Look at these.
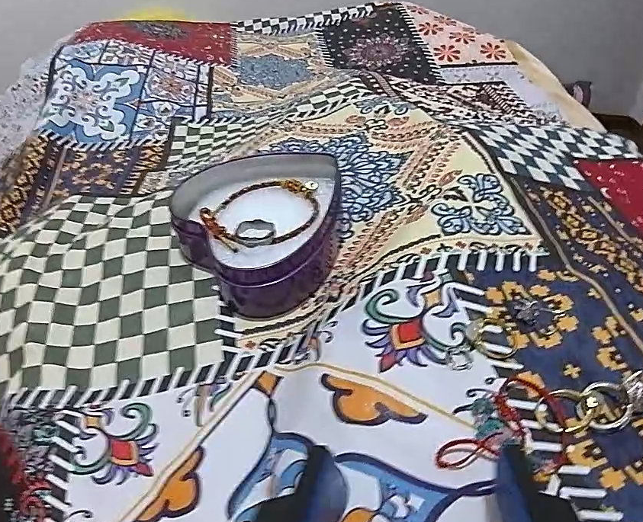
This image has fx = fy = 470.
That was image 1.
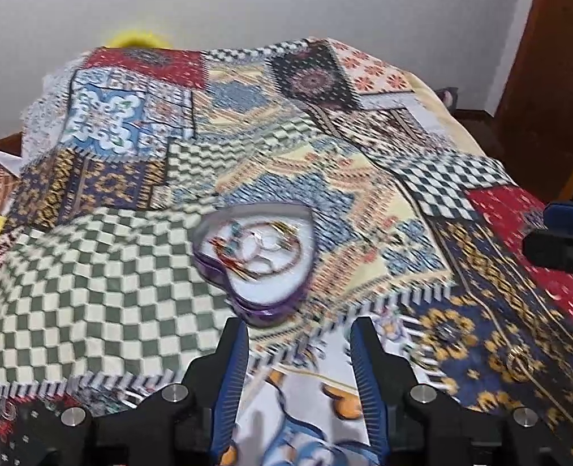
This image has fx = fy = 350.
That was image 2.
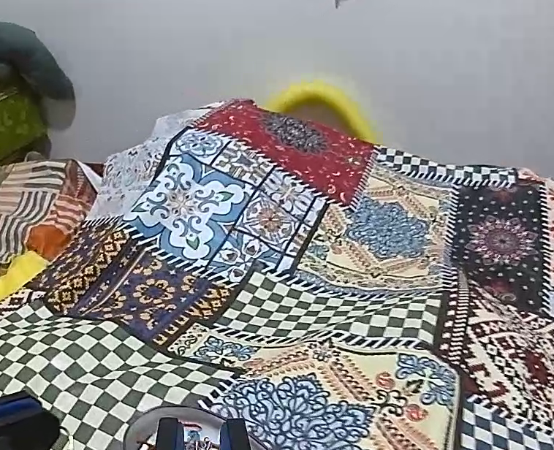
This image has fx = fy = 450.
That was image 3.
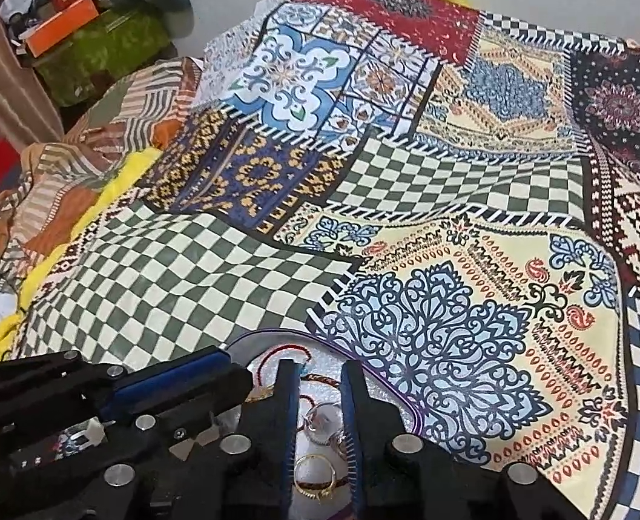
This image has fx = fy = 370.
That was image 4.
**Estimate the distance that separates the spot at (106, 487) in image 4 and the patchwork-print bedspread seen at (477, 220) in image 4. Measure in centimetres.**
23.8

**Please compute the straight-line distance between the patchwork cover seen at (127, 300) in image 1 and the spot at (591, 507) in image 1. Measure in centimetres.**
24.1

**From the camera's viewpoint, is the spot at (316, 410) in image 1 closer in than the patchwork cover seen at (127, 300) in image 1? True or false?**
True

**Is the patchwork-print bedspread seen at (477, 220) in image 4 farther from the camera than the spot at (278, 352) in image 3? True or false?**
False

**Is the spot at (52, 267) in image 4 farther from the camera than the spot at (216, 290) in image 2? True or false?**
True

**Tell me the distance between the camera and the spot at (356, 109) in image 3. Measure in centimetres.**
132.2

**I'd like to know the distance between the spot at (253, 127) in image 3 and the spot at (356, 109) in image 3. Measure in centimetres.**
74.9

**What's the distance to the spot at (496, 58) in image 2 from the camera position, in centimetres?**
167.0

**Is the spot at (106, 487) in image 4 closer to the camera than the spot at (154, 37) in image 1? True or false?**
True

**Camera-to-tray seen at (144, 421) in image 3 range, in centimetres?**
24.7

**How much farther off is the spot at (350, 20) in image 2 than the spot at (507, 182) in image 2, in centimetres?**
93.5

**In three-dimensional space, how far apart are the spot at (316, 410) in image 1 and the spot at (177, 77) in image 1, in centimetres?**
49.9

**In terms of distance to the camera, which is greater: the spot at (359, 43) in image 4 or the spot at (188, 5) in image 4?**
spot at (188, 5) in image 4

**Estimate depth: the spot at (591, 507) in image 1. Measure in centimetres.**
10.8

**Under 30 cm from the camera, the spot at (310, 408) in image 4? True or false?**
True

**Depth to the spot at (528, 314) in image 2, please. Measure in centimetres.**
21.6

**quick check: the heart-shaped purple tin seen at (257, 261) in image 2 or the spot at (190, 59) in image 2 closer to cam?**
heart-shaped purple tin seen at (257, 261) in image 2

